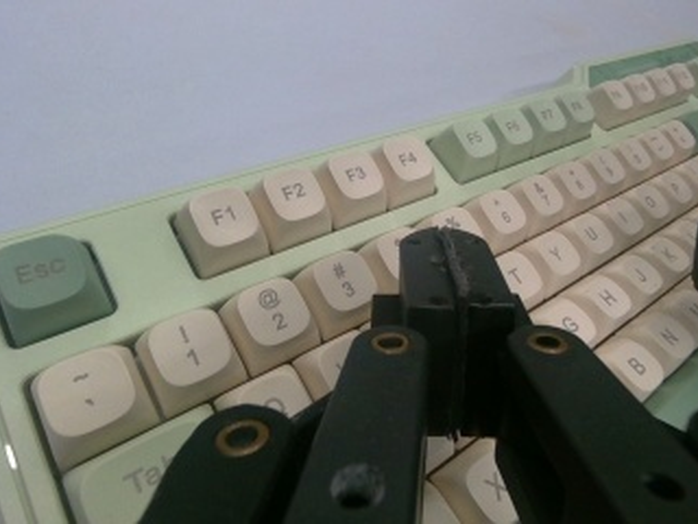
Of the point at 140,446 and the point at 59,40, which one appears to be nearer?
the point at 140,446

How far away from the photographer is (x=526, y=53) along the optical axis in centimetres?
27.2

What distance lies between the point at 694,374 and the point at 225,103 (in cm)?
19.0

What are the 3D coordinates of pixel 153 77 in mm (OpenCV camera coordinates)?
(-78, -74, 196)

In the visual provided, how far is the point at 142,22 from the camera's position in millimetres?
214

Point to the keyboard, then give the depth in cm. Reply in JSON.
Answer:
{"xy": [258, 208], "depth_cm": 12.2}

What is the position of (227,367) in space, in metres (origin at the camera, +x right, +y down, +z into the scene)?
(-0.025, 0.022, 0.100)

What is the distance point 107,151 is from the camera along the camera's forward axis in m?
0.170

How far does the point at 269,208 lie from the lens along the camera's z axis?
12.0cm

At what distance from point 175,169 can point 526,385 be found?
14.7 cm

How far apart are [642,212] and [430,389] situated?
5.16 inches

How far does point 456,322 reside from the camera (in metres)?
0.075

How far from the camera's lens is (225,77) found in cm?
20.4

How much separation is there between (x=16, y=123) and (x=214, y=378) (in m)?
0.131

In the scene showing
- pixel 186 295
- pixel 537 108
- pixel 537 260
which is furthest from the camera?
pixel 537 108

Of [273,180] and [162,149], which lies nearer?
[273,180]

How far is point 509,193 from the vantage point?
0.144m

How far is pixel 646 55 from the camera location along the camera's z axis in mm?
231
